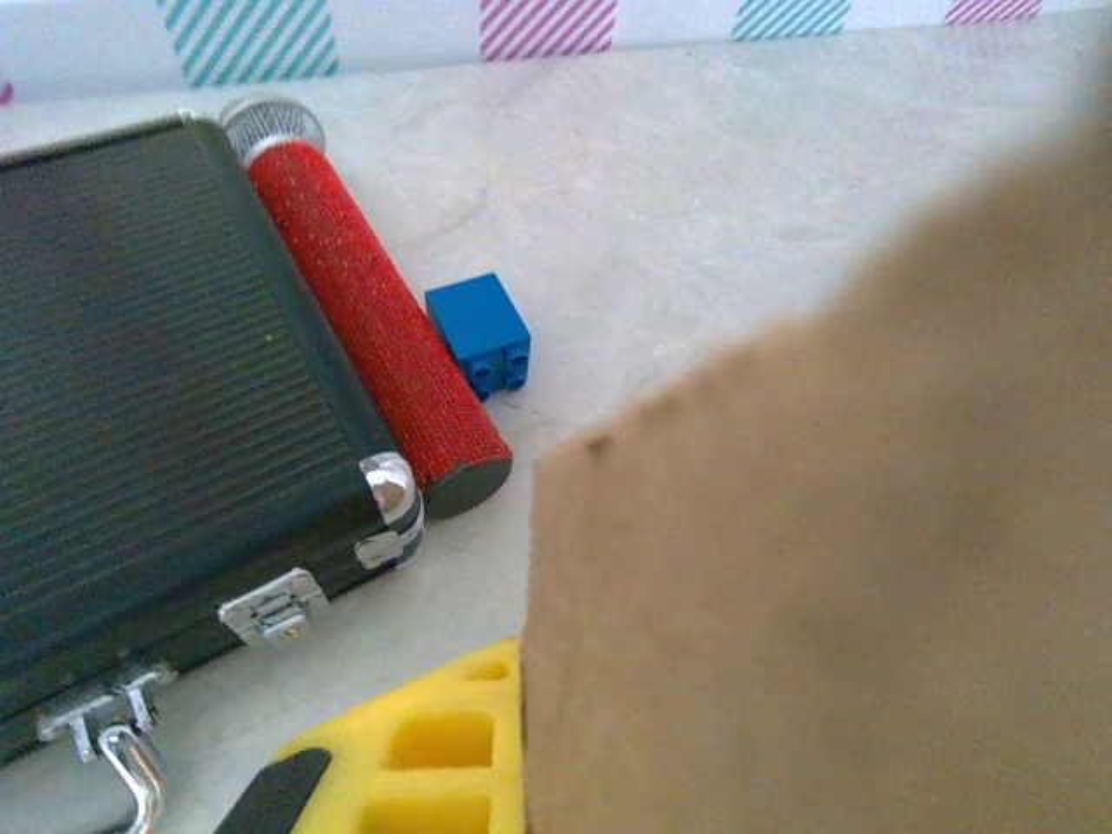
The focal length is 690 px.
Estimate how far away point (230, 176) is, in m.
0.259
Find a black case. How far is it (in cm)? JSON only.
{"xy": [157, 384], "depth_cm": 20.8}
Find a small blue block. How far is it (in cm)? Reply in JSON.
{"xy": [480, 332], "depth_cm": 27.2}
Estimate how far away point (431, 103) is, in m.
0.401
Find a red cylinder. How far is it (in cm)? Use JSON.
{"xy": [376, 330], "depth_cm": 25.9}
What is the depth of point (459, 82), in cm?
41.4
